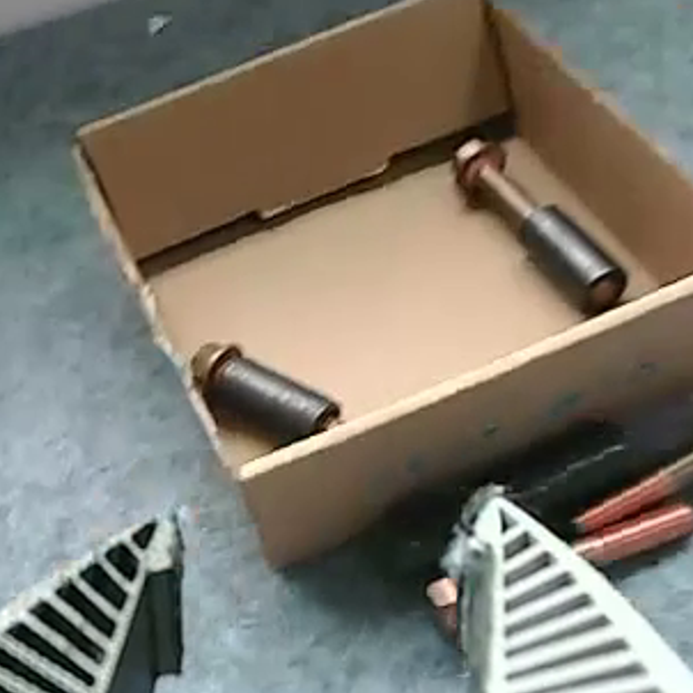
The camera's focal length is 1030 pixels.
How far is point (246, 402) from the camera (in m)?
0.31
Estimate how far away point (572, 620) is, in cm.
10.3
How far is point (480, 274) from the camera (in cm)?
33.9
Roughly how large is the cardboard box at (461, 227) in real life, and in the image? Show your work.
True size ≈ 16.0 cm
Endpoints: (170, 353), (653, 145)
Apparent size = sqrt((653 - 170)^2 + (353 - 145)^2) = 526 px
